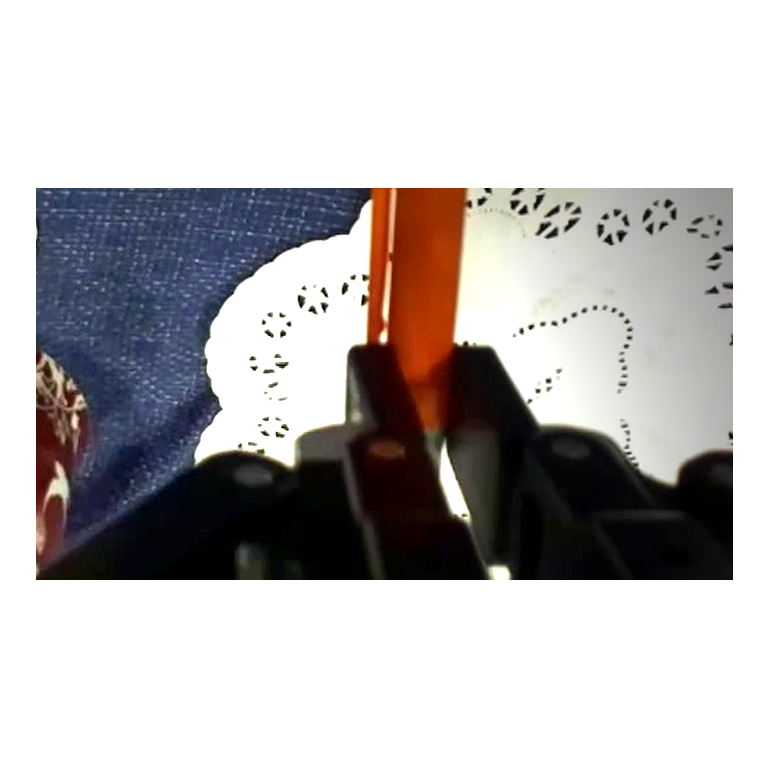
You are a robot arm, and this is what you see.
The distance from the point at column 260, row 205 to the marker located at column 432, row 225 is 16.5 centimeters.
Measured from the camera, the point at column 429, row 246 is 15.7 centimeters away.
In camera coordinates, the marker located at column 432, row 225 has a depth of 15.5 centimeters.
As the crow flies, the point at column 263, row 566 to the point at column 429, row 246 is 6.2 centimeters.
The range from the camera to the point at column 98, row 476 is 36.5 centimeters.
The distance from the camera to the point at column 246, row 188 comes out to 30.5 centimeters.
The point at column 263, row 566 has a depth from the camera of 12.1 centimeters.
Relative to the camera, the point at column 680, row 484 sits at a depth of 13.0 centimeters.
